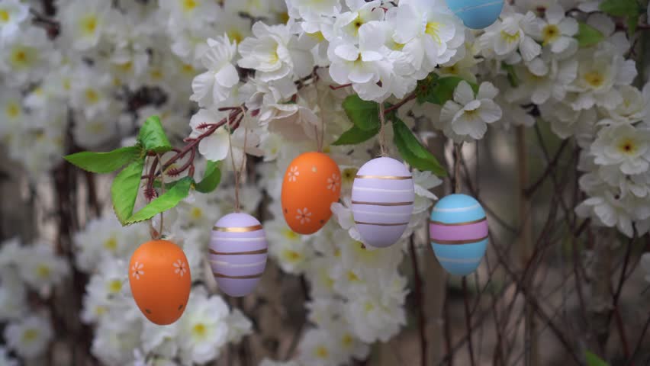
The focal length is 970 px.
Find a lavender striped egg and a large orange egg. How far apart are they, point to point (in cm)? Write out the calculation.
Lavender striped egg: pixel (382, 201), depth ≈ 64.4 cm
Large orange egg: pixel (160, 280), depth ≈ 66.4 cm
Offset in the image plane ≈ 16.1 cm
Depth offset = 66.4 − 64.4 = 2.0 cm
Total distance = √(offset in the image plane² + depth offset²) = √(16.1² + 2.0²) = 16.2 cm
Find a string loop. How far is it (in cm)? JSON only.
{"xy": [382, 131], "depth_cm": 67.1}
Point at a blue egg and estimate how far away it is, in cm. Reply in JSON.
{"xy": [458, 233], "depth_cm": 67.3}
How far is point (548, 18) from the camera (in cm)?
75.5
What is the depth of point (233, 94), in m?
0.74
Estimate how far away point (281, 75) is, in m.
0.69
